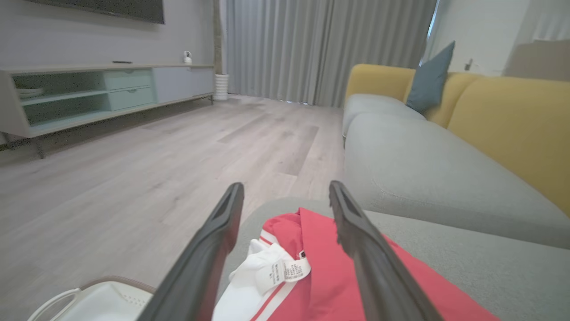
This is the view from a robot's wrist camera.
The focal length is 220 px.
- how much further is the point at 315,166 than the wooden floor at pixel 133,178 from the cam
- By about 32 centimetres.
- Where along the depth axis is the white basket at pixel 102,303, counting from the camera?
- About 47 centimetres.
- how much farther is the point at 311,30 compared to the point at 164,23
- Approximately 97 centimetres.
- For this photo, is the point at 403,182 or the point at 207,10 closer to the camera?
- the point at 403,182
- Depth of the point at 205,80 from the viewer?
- It's about 265 centimetres away.
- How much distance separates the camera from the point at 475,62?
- That's 170 centimetres.
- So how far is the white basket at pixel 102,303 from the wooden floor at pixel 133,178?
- Just about 83 centimetres.
